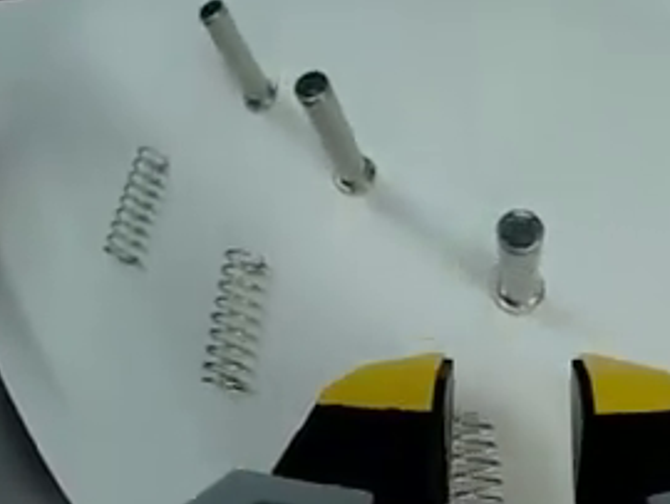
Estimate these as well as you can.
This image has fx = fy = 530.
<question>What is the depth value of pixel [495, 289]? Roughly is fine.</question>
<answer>172 millimetres.</answer>
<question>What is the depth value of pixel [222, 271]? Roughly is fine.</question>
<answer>207 millimetres.</answer>
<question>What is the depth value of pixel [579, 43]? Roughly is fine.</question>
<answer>199 millimetres.</answer>
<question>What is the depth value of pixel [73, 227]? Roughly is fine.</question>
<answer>242 millimetres.</answer>
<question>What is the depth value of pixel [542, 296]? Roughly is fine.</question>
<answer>166 millimetres.</answer>
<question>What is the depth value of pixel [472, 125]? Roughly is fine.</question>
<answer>199 millimetres.</answer>
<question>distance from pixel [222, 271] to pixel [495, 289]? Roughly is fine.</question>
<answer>104 millimetres.</answer>
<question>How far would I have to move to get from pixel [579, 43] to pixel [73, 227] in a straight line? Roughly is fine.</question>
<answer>257 millimetres.</answer>
